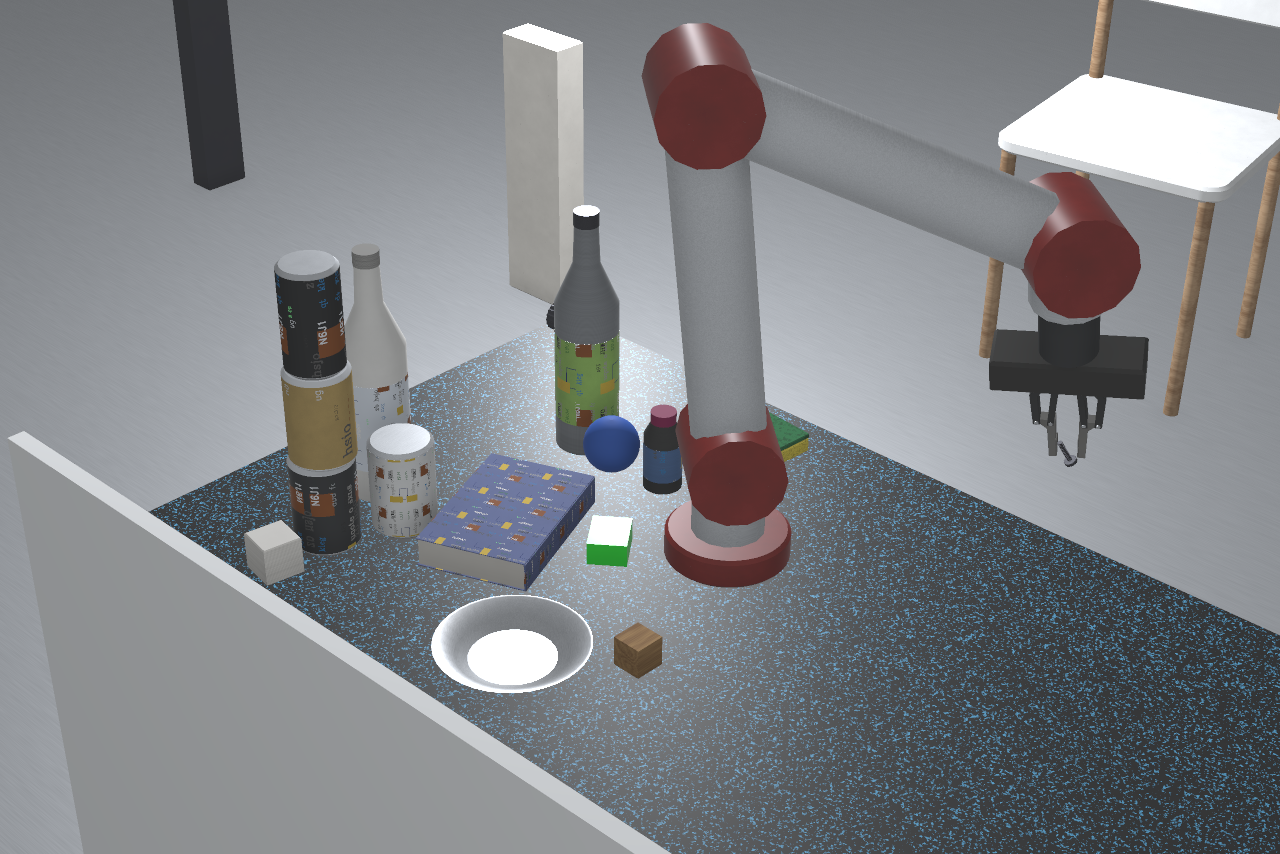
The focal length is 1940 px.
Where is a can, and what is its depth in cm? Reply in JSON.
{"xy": [402, 479], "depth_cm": 211.1}
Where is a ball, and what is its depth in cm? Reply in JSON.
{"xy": [611, 444], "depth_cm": 223.5}
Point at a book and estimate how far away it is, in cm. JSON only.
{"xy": [506, 521], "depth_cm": 212.4}
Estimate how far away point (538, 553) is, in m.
2.084
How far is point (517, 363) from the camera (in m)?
2.502
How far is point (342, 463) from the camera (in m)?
2.068
